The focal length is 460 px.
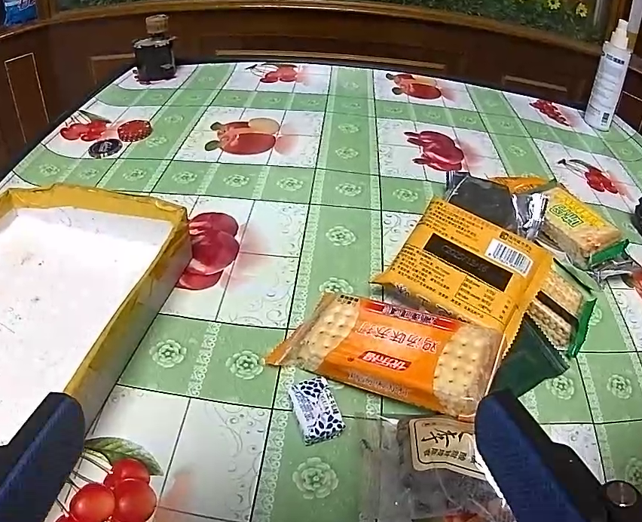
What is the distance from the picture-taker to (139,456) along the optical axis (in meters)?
0.218

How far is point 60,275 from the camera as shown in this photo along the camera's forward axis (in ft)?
1.012

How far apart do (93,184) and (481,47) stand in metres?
1.215

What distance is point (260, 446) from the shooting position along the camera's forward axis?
231mm

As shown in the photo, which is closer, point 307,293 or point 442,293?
point 442,293

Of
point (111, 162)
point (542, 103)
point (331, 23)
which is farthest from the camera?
point (331, 23)

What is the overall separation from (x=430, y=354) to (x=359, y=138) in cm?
31.5

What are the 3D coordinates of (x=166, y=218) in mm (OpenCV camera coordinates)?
(-107, -30, 311)

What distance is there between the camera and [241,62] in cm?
66.0

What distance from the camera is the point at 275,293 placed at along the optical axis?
1.040 ft

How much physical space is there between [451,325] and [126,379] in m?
0.193

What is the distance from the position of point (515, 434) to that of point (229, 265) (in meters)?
0.268

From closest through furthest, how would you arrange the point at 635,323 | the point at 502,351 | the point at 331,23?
the point at 502,351, the point at 635,323, the point at 331,23

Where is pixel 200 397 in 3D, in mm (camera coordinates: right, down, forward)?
(-68, 78, 250)

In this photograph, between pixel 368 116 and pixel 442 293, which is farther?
pixel 368 116

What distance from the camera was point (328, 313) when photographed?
27.9cm

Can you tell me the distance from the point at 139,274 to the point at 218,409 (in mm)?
126

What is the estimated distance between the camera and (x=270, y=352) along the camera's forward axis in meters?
0.277

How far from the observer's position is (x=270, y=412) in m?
0.248

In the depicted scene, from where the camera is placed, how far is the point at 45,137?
453 millimetres

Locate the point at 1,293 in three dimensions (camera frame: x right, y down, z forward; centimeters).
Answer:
(-23.8, 2.5, 28.8)

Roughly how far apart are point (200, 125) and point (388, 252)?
28.0 cm

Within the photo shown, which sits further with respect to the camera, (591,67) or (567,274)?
(591,67)
